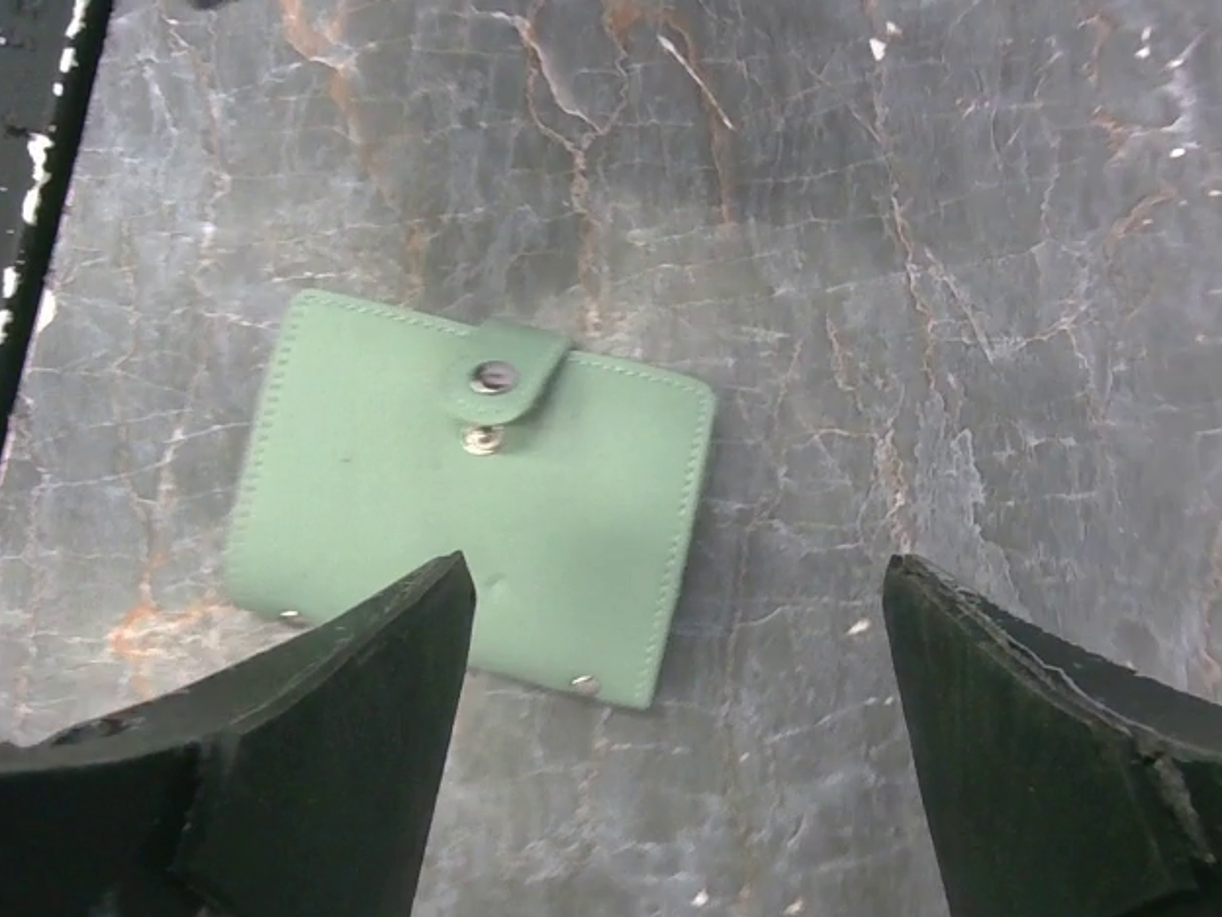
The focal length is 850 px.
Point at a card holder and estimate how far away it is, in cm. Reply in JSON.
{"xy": [494, 445], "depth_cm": 19.8}
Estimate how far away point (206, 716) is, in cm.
7.8
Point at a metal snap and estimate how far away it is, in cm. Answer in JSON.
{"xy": [494, 377], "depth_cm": 19.1}
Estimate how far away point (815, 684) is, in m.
0.220
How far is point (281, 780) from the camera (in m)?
0.076
